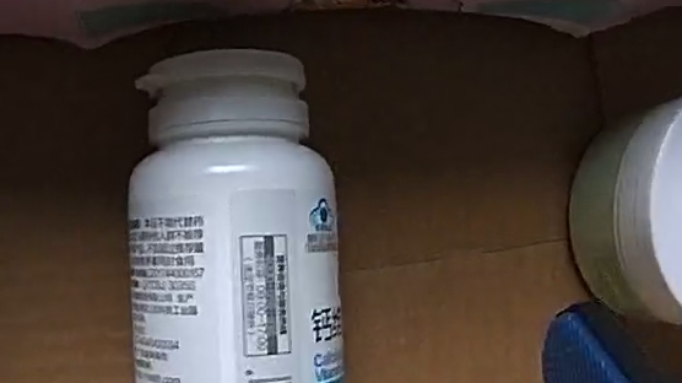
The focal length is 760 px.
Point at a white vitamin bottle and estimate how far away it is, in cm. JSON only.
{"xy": [231, 210], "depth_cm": 15.8}
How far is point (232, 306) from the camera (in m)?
0.15
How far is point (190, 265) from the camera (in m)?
0.16
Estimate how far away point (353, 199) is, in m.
0.20
